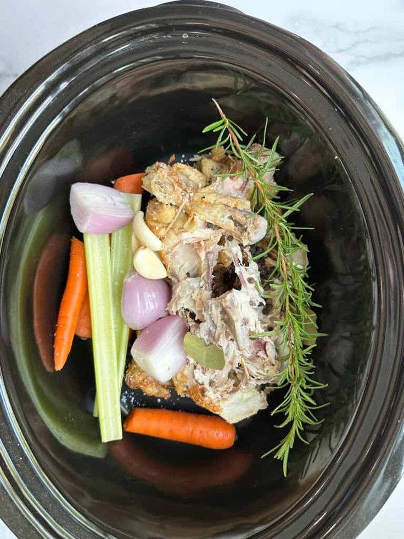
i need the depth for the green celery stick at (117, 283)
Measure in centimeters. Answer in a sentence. Measured from the camera, the green celery stick at (117, 283) is 54.8 cm away.
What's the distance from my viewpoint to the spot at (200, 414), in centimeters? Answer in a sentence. The estimated depth of the spot at (200, 414) from the camera is 56.9 cm.
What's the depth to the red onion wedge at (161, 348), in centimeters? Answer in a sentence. The z-distance from the camera to the red onion wedge at (161, 348) is 51.3 cm.
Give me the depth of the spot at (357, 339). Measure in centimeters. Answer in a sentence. In this image, the depth of the spot at (357, 339) is roughly 49.0 cm.
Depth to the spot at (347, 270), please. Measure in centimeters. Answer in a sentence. The estimated depth of the spot at (347, 270) from the camera is 50.1 cm.
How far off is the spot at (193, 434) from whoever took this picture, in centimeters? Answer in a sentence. The spot at (193, 434) appears at a camera distance of 56.1 cm.
